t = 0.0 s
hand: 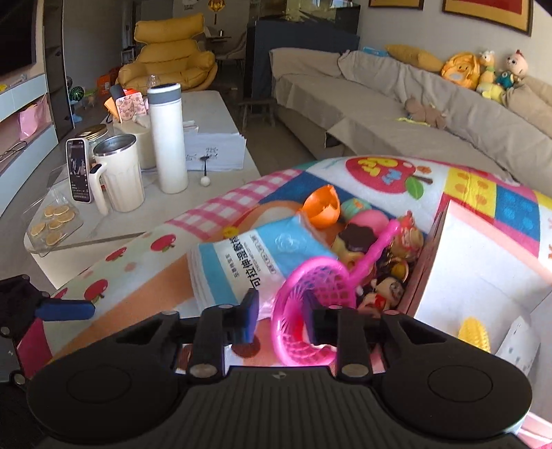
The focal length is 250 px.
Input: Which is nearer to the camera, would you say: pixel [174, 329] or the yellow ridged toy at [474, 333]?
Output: pixel [174, 329]
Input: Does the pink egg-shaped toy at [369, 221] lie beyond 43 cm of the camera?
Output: no
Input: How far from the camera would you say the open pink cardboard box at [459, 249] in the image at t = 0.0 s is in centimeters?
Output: approximately 24.9 cm
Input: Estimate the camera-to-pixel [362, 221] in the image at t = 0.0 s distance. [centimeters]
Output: approximately 24.1 cm
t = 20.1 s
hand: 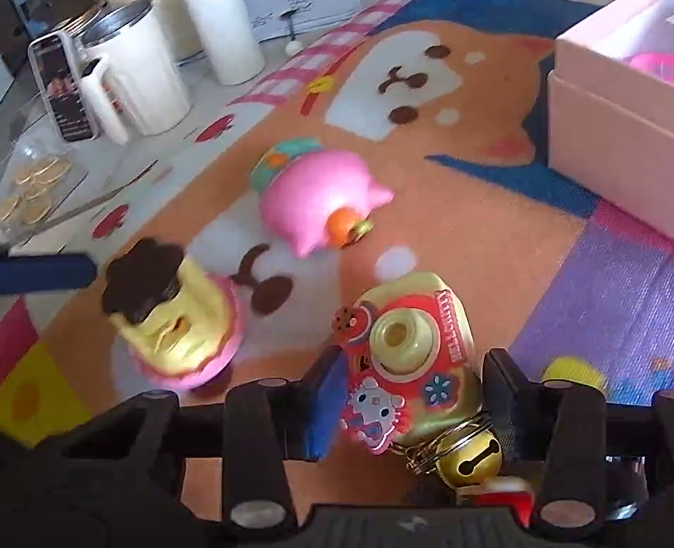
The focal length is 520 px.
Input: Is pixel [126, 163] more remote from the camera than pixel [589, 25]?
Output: yes
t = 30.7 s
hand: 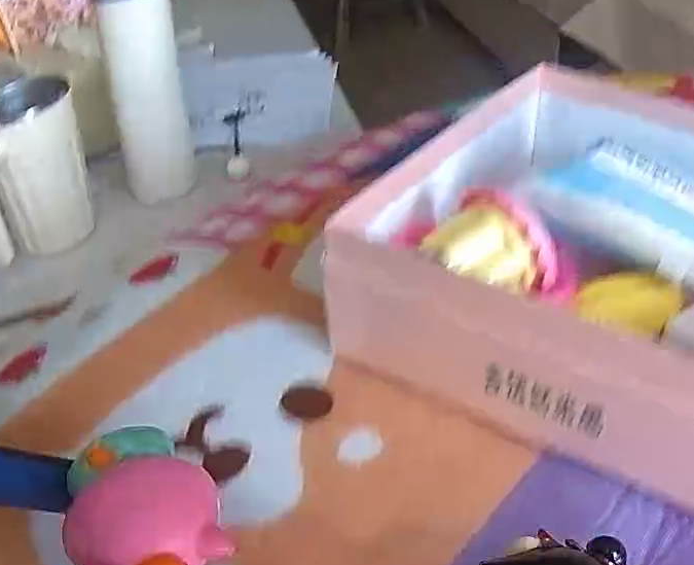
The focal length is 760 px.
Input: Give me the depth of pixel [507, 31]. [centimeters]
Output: approximately 164.4 cm
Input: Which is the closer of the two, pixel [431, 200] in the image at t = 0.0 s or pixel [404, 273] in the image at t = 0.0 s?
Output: pixel [404, 273] in the image at t = 0.0 s
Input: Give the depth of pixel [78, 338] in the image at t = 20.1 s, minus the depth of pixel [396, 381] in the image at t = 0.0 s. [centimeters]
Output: 19.5 cm
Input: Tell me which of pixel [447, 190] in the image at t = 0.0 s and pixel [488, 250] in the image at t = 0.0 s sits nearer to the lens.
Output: pixel [488, 250] in the image at t = 0.0 s
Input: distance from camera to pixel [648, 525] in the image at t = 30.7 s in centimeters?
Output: approximately 25.4 cm
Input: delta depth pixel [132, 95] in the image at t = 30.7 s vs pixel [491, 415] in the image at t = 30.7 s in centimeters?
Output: approximately 33.2 cm
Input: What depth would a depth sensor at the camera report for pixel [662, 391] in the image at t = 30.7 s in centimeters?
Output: approximately 23.8 cm
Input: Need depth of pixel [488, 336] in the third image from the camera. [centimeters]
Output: approximately 27.2 cm
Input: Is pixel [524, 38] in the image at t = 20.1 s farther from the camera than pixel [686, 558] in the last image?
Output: yes
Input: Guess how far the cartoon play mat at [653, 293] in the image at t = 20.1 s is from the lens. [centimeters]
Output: approximately 17.1 cm
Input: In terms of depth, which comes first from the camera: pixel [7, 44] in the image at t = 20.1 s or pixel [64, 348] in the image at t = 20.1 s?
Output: pixel [64, 348] in the image at t = 20.1 s
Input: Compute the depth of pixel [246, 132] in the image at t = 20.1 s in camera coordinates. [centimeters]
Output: approximately 30.5 cm
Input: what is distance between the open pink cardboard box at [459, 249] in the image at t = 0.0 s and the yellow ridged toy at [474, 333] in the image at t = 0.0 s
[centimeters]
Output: approximately 11.5 cm
